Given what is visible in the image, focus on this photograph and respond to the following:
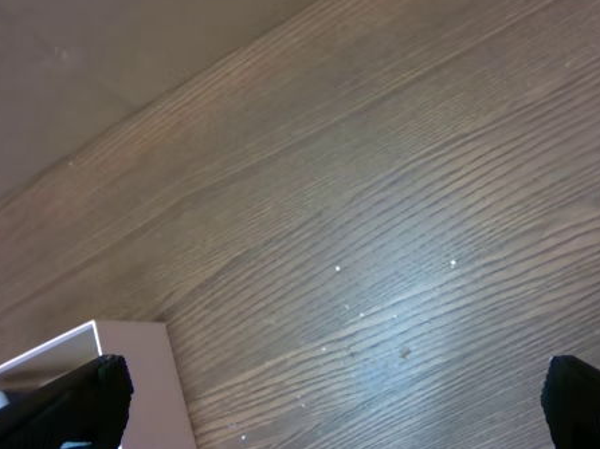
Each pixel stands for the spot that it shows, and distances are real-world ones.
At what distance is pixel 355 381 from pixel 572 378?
35.4 cm

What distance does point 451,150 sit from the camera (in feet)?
1.43

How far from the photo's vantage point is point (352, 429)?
403mm

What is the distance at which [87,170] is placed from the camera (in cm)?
60.1

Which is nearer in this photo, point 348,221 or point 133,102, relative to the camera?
point 348,221

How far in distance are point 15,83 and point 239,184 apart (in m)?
0.27

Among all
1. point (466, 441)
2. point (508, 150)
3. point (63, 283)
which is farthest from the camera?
point (63, 283)

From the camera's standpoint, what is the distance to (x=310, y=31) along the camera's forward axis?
532mm

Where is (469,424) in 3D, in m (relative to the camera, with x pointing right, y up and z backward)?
(0.148, -0.175, -0.370)

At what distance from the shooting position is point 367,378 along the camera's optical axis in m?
0.41

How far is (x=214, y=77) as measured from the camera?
0.57m

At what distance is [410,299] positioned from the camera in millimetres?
413

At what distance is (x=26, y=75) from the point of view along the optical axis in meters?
0.49

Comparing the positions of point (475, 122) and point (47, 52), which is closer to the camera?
point (475, 122)

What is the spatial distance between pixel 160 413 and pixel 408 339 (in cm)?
24.9

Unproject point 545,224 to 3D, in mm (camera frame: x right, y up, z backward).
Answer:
(228, 0, -387)

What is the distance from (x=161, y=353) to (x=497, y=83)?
1.481 feet

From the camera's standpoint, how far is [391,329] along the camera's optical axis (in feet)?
1.35

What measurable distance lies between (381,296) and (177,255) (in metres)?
0.24

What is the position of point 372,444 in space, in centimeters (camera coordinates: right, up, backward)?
(6.7, -20.1, -39.4)

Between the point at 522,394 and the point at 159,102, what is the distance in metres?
0.54

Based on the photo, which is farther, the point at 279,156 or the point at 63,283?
the point at 63,283

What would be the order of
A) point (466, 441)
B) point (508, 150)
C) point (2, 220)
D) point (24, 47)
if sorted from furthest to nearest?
point (2, 220) → point (24, 47) → point (508, 150) → point (466, 441)
